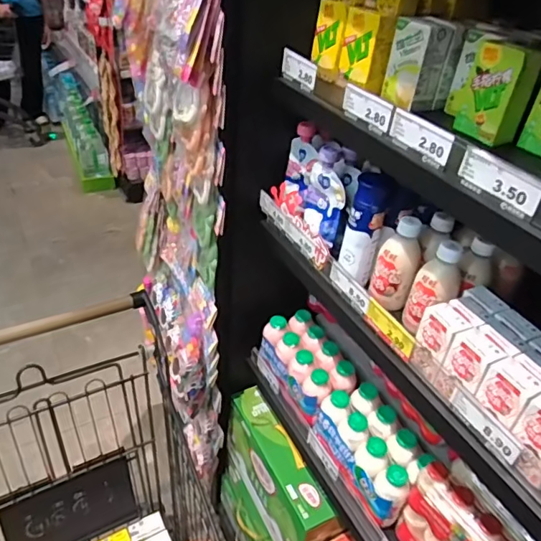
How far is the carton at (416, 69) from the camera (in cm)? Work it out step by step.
Edges: (428, 20), (402, 109)
True size ≈ 12.5 cm
Size in the image = √((428 − 402)² + (109 − 20)²) = 93 px
Focal length ≈ 490 px
Depth = focal length × true size / size in the image = 490 × 12.5 / 93 = 65.9 cm
